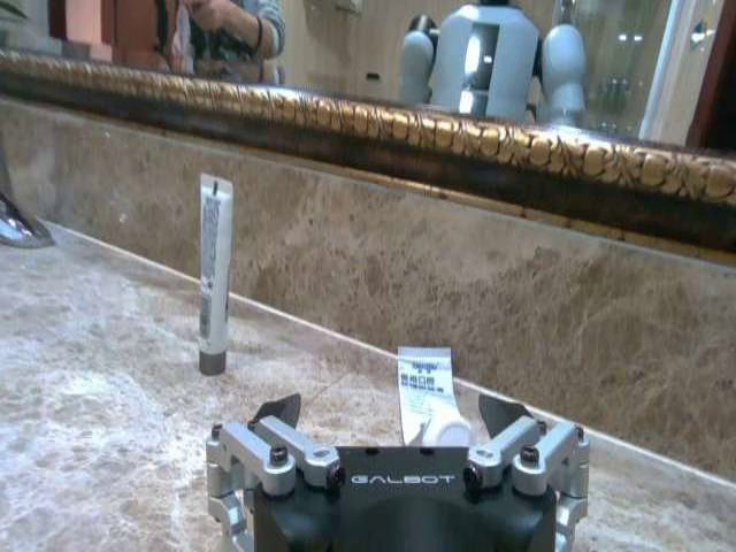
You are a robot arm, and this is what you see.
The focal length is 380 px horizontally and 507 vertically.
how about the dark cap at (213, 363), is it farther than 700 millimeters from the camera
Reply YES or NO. NO
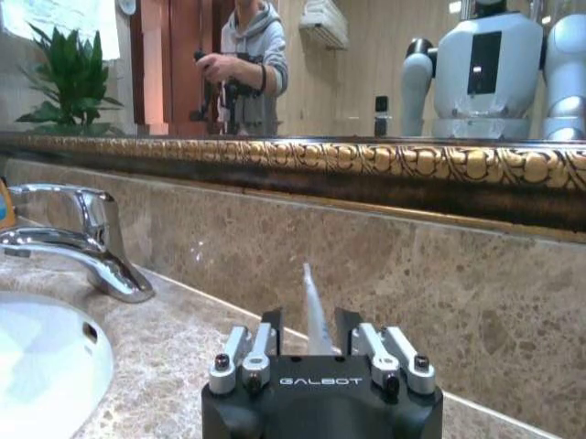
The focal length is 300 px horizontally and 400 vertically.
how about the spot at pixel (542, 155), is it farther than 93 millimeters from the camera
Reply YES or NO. YES
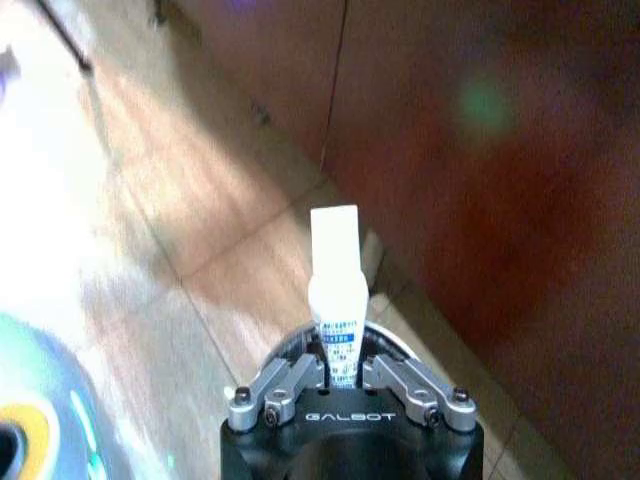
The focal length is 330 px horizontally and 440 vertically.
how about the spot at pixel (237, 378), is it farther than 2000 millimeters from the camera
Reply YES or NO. NO
